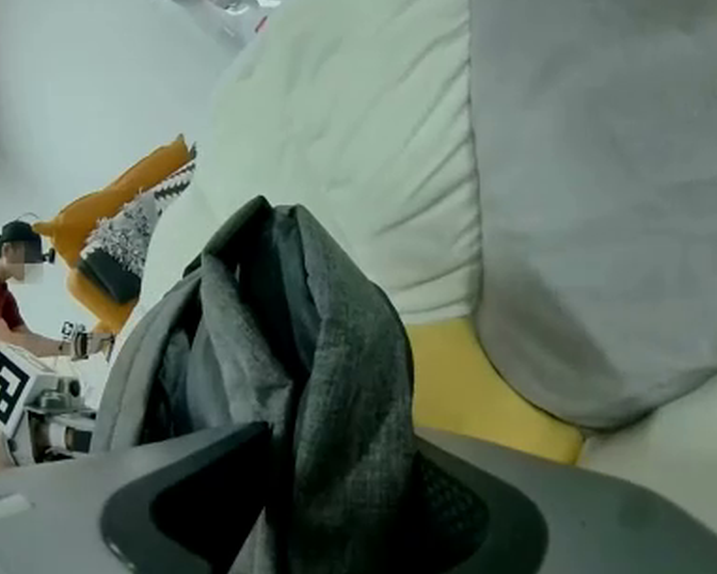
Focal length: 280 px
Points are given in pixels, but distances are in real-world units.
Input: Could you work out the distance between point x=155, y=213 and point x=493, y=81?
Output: About 67.3 cm
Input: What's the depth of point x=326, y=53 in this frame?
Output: About 19.5 cm
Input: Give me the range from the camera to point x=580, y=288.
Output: About 11.7 cm
